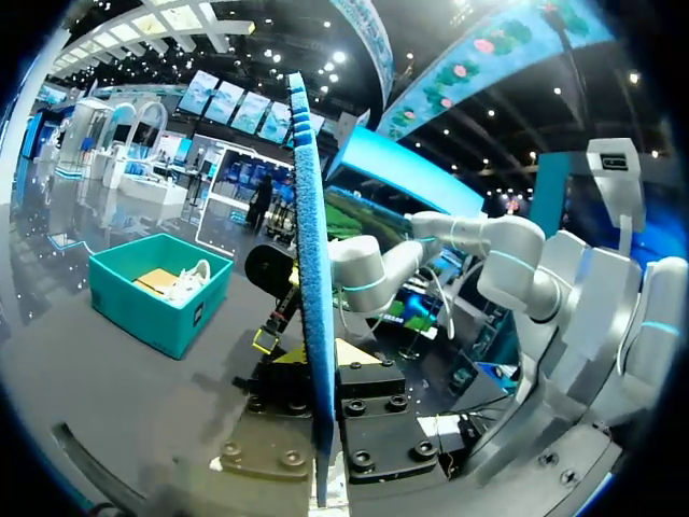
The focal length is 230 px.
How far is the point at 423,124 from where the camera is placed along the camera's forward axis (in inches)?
206.08

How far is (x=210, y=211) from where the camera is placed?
5615mm

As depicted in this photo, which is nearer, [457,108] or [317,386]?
[317,386]

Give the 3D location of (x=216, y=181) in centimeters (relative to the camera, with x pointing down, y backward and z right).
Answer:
(-229.6, -590.0, -362.3)

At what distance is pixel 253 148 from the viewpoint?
6010mm

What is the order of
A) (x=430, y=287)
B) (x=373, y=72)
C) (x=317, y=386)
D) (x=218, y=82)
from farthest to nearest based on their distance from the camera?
1. (x=218, y=82)
2. (x=373, y=72)
3. (x=430, y=287)
4. (x=317, y=386)

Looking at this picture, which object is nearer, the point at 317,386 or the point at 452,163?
the point at 317,386

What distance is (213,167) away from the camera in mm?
5781

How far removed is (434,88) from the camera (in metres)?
3.601

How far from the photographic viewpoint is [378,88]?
4.509 meters

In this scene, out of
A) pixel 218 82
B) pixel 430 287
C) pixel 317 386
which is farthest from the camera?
pixel 218 82

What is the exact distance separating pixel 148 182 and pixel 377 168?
4710mm

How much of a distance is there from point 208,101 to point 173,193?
3.499 metres

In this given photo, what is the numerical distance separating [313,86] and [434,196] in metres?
5.414

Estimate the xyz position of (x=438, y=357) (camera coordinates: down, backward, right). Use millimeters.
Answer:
(1309, -2597, 1337)

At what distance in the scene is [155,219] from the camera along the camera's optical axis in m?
3.399

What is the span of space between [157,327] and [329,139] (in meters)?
7.054

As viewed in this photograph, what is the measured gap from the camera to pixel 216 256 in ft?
2.175

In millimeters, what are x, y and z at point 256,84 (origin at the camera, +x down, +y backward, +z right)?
(-5548, -5393, -2583)

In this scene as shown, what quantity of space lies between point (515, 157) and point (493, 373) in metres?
6.493

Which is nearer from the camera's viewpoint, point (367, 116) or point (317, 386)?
point (317, 386)

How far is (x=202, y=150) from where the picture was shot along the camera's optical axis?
5517 mm

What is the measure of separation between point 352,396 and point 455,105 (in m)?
6.202
